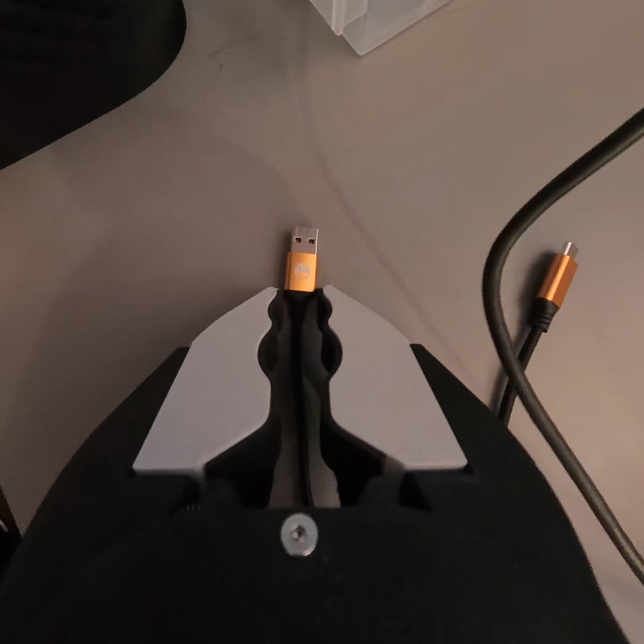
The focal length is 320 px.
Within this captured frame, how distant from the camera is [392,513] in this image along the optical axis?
55mm

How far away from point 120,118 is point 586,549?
0.29m

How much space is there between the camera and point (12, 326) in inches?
5.74

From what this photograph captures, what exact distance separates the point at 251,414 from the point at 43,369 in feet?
0.44

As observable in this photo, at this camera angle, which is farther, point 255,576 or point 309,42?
point 309,42

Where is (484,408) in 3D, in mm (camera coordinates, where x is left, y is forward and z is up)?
(-38, 79, -20)

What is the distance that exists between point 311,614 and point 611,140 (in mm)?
100

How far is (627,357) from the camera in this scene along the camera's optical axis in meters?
0.14

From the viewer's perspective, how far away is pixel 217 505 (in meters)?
0.06

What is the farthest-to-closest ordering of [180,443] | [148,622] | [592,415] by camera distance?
[592,415]
[180,443]
[148,622]

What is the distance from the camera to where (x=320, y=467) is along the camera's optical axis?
0.459 feet

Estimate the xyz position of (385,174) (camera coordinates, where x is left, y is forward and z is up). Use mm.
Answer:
(-30, 154, 72)

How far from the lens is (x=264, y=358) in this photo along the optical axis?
0.319 ft

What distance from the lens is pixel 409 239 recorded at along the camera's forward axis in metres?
0.15

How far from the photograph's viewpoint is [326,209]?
0.15 meters

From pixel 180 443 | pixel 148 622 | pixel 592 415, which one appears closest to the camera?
pixel 148 622

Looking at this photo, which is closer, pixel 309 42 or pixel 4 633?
pixel 4 633

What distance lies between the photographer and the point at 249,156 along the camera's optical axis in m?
0.15

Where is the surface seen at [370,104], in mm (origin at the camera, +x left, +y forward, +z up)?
(-23, 158, 109)

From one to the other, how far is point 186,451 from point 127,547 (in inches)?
0.76

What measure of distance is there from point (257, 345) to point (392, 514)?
0.187ft

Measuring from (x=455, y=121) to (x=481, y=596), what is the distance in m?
0.18

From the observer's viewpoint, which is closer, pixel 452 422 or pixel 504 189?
pixel 452 422
